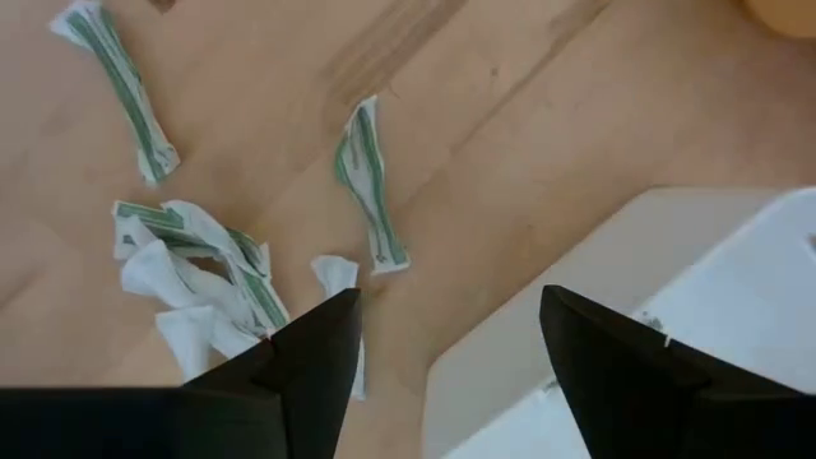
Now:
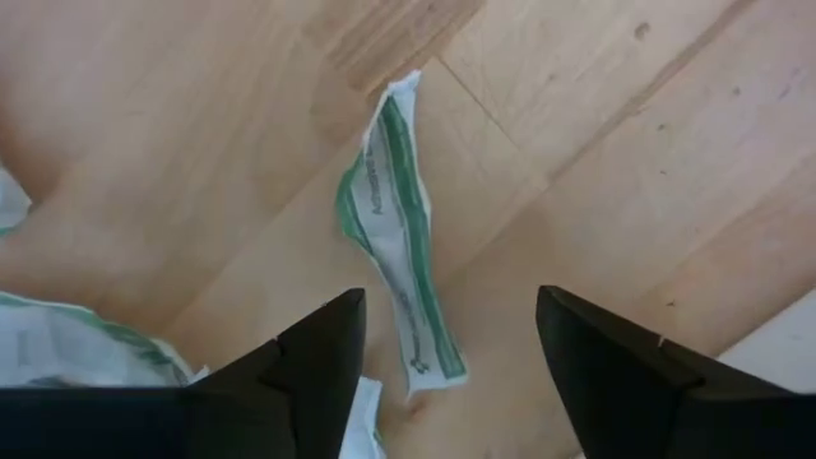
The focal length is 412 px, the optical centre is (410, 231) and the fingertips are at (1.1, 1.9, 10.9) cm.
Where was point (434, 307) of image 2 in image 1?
[387, 222]
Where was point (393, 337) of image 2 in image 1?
[365, 240]
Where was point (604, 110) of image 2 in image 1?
[478, 115]
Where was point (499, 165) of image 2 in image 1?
[423, 144]
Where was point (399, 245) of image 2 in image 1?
[368, 186]
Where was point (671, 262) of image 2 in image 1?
[526, 201]
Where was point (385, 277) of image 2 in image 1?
[361, 205]
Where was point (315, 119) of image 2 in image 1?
[322, 120]
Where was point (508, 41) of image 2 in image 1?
[423, 80]
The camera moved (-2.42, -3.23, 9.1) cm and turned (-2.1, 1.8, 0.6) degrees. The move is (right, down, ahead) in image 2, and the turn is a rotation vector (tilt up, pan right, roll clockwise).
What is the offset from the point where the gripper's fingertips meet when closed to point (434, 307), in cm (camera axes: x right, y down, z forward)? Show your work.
Same point in image 1: (387, 222)
Lens distortion: small
Without the rotation = (387, 222) rotated by (2.1, -1.8, -0.6) degrees = (374, 207)
Disparity in y = 207 - 307 = -100 px
Pixels from centre = 207 - 231 = -24 px
Depth = (focal length × move down - pixels from centre × move ahead) / disparity = (412 × (-3.23) - (-24) × 9.1) / (-100) = (-1330.76 - (-218.4)) / (-100) = -1112.36 / (-100) = 11.1 cm
Right of the camera = (x - centre x) × depth / focal length = (434 - 410) × 11.1 / 412 = 0.6 cm
Down from the camera = (y - centre y) × depth / focal length = (307 - 231) × 11.1 / 412 = 2.0 cm
Offset = (right, down, depth) - fingertips = (0.6, 2.0, 11.1) - (1.1, 1.9, 10.9) = (-0.5, 0.1, 0.2) cm
Would the fingertips close on that exact spot? yes
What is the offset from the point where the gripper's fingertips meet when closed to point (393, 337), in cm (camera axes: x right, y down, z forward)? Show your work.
Same point in image 1: (365, 240)
Lens distortion: small
Without the rotation = (365, 240) rotated by (2.1, -1.8, -0.6) degrees = (352, 225)
Disparity in y = 225 - 337 = -112 px
Pixels from centre = 225 - 231 = -6 px
Depth = (focal length × move down - pixels from centre × move ahead) / disparity = (412 × (-3.23) - (-6) × 9.1) / (-112) = (-1330.76 - (-54.6)) / (-112) = -1276.16 / (-112) = 11.4 cm
Right of the camera = (x - centre x) × depth / focal length = (393 - 410) × 11.4 / 412 = -0.5 cm
Down from the camera = (y - centre y) × depth / focal length = (337 - 231) × 11.4 / 412 = 2.9 cm
Offset = (right, down, depth) - fingertips = (-0.5, 2.9, 11.4) - (1.1, 1.9, 10.9) = (-1.6, 1.0, 0.5) cm
Would the fingertips close on that exact spot? maybe
